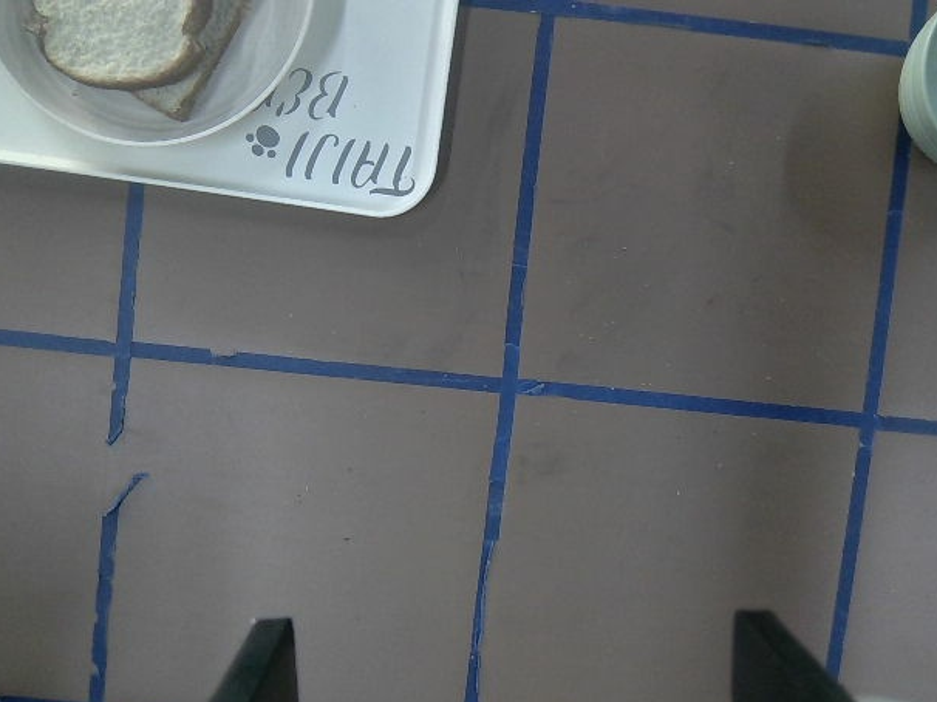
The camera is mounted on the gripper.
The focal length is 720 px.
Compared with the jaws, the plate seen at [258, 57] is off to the left.
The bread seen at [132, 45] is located 0.40 m from the end effector's fingertips.
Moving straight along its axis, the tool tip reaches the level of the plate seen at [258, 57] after 0.31 m.
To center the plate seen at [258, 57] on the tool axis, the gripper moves 0.14 m left and 0.22 m up.
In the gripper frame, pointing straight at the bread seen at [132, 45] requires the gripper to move up.
